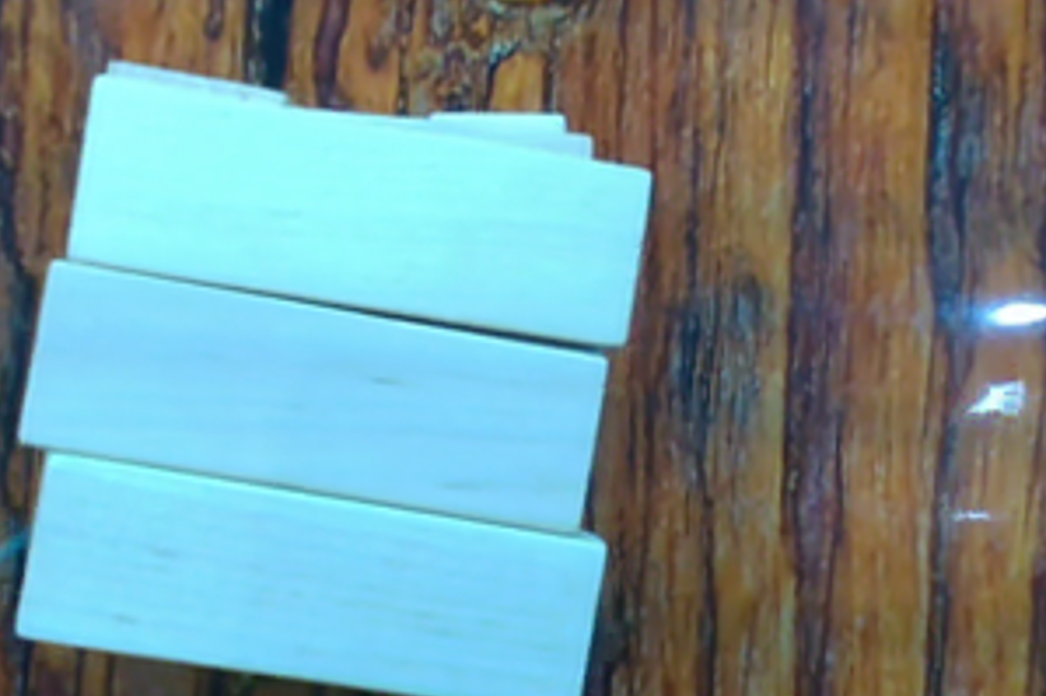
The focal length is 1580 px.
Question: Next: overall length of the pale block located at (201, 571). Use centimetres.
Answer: around 7.5 cm

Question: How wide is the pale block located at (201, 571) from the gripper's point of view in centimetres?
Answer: The pale block located at (201, 571): about 2.4 cm.

